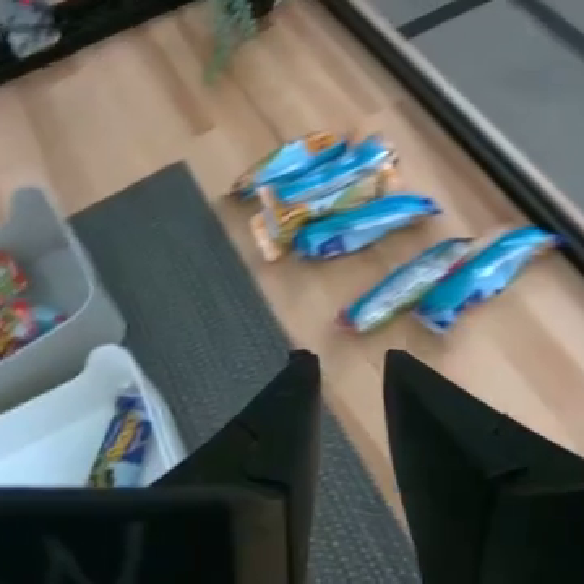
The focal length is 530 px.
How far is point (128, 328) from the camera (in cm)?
44.3
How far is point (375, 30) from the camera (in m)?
0.563
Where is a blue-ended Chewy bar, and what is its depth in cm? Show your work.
Position in the image: (341, 234)
Opposite edges: (296, 249), (434, 201)
Span in pixels = √((434 - 296)² + (249 - 201)²) = 146 px
Actual span ≈ 12.3 cm
Depth = focal length · actual span / span in pixels = 530 · 12.3 / 146 = 44.7 cm
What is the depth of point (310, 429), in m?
0.077
